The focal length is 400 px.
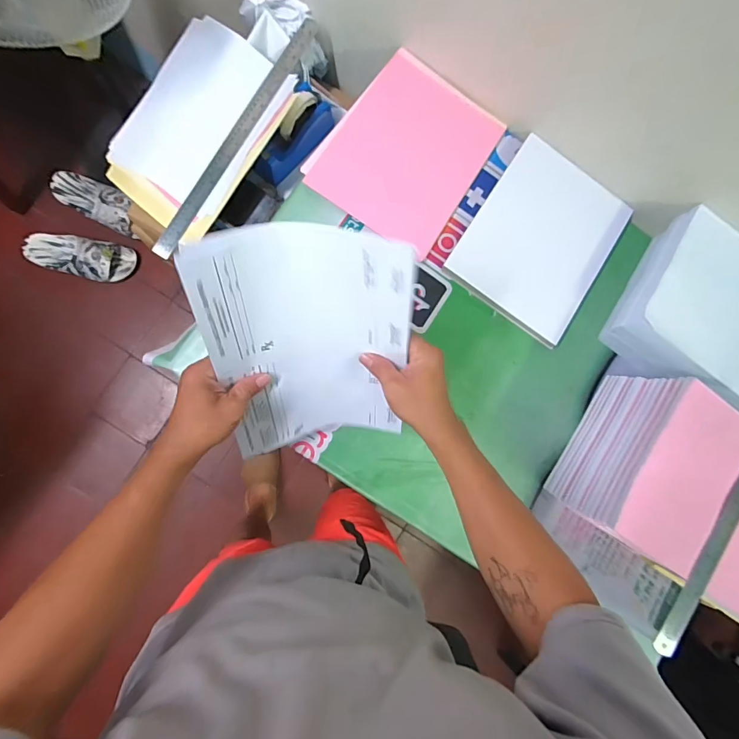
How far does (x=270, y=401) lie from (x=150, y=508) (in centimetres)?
16.4

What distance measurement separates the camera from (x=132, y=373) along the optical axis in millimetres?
1222

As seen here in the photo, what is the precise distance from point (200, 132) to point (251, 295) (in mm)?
488

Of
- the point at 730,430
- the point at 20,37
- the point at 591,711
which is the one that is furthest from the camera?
the point at 20,37

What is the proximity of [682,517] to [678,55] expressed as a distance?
626 mm

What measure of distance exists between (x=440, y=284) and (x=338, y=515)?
15.90 inches

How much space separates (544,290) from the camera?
0.637 metres

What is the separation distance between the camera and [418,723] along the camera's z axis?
9.07 inches

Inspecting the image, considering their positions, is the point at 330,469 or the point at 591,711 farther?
the point at 330,469

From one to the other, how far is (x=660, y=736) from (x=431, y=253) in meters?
0.562

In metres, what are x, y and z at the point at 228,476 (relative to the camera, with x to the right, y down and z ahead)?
(-0.439, 0.334, 1.257)

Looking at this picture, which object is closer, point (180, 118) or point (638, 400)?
point (638, 400)

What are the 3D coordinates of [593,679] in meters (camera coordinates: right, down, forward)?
(0.153, 0.211, 0.279)

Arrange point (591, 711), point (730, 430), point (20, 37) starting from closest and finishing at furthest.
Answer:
point (591, 711), point (730, 430), point (20, 37)

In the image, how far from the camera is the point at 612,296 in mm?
678

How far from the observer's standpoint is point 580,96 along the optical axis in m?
0.662

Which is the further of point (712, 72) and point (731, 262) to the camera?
point (731, 262)

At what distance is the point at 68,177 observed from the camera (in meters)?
1.144

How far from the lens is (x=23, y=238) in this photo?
1.152 metres

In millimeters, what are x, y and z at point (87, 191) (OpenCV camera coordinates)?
(-805, -510, 1148)

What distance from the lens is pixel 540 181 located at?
64.7 centimetres

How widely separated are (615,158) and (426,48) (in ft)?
1.203

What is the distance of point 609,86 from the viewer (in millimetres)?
636
